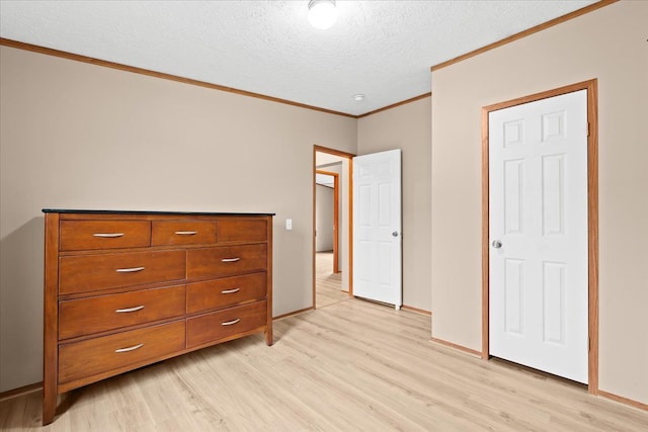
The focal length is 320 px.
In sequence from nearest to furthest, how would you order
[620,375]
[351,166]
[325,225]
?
[620,375], [351,166], [325,225]

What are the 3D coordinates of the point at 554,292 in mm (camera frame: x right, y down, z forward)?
(1689, 564, 2354)

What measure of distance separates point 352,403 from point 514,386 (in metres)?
1.17

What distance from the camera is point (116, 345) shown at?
2182 mm

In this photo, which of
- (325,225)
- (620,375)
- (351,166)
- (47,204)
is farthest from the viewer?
(325,225)

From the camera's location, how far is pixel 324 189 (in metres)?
11.1

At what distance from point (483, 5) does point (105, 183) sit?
3119mm

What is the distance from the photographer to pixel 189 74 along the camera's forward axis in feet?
9.92

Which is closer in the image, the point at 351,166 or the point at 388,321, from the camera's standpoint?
the point at 388,321

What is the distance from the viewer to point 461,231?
113 inches

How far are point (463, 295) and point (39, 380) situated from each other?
3.43m

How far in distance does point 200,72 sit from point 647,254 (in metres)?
3.64

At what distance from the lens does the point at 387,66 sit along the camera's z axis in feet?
9.68

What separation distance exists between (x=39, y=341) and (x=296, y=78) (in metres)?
3.07

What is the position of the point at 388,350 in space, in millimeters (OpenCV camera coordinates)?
(578, 1211, 2887)

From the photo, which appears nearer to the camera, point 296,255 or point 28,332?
point 28,332

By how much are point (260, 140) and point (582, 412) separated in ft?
11.6

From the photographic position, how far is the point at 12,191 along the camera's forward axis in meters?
2.32

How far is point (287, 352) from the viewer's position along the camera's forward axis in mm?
2863

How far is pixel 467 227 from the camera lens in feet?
9.25

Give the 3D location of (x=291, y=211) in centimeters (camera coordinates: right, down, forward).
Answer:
(-40, -5, 390)

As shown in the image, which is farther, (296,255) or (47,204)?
(296,255)

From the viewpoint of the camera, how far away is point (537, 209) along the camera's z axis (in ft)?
7.98
